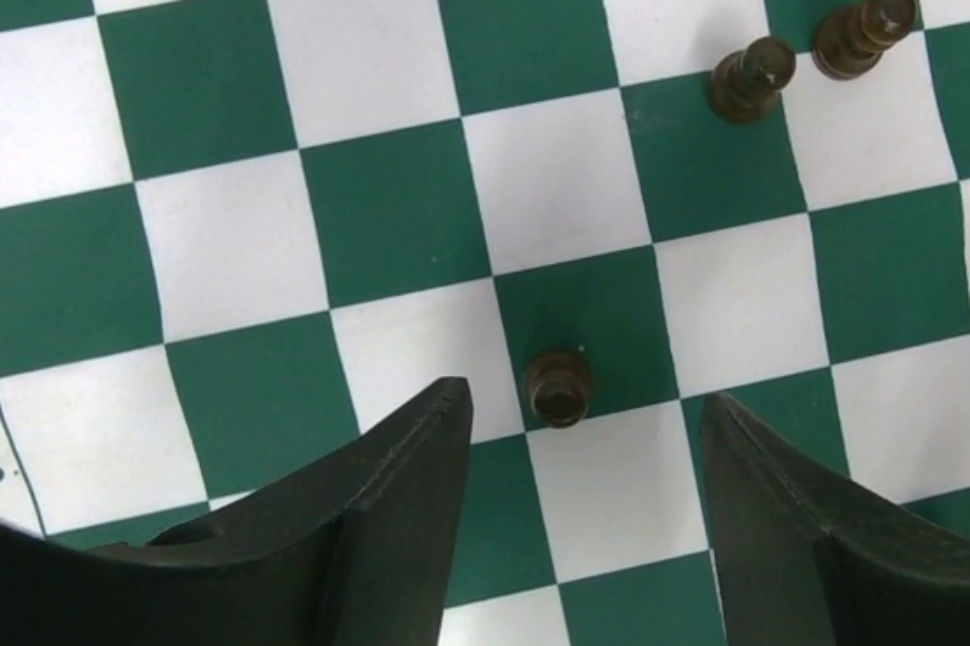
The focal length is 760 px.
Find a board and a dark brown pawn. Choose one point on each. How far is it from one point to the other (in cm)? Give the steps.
Board: at (296, 172), depth ≈ 16.9 cm
Dark brown pawn: at (869, 25), depth ≈ 15.3 cm
Difference in the image plane ≈ 12.6 cm
Depth difference = 16.9 - 15.3 = 1.6 cm
Straight-line distance = √(difference in the image plane² + depth difference²) = √(12.6² + 1.6²) = 12.7 cm
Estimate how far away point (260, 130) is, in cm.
16.8
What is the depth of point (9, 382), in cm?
16.6
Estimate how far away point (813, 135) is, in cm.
17.6
